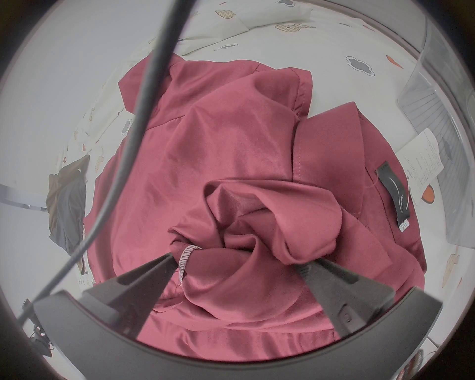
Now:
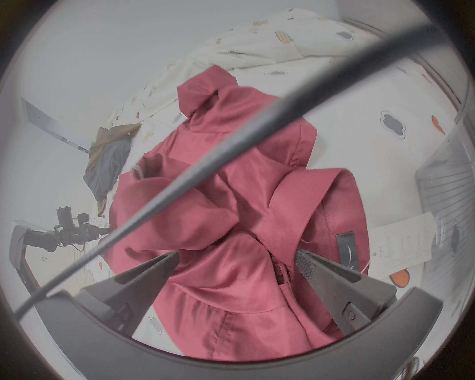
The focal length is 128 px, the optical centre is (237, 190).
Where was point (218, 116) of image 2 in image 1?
[177, 96]
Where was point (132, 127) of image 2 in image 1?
[80, 161]
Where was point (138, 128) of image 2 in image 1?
[87, 160]
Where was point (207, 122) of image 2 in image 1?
[164, 108]
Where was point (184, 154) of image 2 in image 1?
[145, 157]
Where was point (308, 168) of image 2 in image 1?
[309, 115]
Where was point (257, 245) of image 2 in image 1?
moved
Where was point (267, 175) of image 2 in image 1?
[278, 128]
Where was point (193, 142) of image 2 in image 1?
[153, 139]
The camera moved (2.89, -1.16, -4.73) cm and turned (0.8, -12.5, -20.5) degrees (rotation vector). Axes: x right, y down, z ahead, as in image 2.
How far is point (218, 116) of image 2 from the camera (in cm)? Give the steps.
Match in image 1: (177, 96)
Lens distortion: too large to triangulate
Depth by eye ~ 18.6 cm
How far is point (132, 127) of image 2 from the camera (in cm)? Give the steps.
Match in image 1: (80, 161)
Lens distortion: too large to triangulate
Depth by eye ~ 48.7 cm
